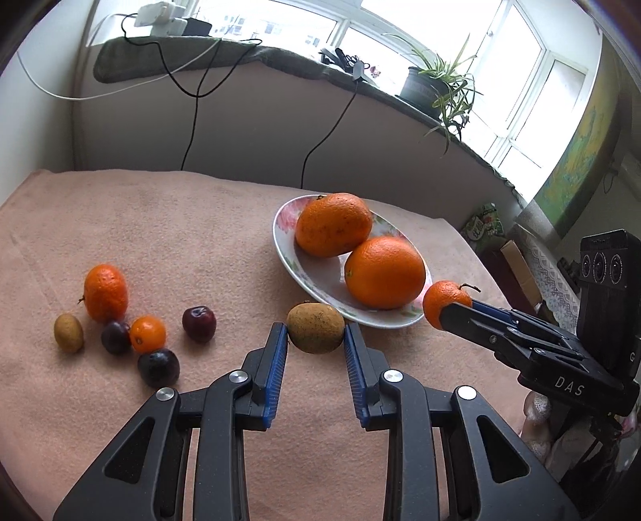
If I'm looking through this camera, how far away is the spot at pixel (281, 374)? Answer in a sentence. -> The spot at pixel (281, 374) has a depth from the camera of 9.2 centimetres.
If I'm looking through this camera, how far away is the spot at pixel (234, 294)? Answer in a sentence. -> The spot at pixel (234, 294) has a depth from the camera of 18.8 centimetres.
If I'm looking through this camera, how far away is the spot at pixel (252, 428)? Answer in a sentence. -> The spot at pixel (252, 428) has a depth from the camera of 6.5 centimetres.
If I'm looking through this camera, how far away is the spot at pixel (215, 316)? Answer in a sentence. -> The spot at pixel (215, 316) has a depth from the camera of 15.7 centimetres.
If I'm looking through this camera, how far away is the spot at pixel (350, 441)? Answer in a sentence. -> The spot at pixel (350, 441) has a depth from the camera of 13.4 centimetres.
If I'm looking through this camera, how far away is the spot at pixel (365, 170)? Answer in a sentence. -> The spot at pixel (365, 170) has a depth from the camera of 52.0 centimetres.
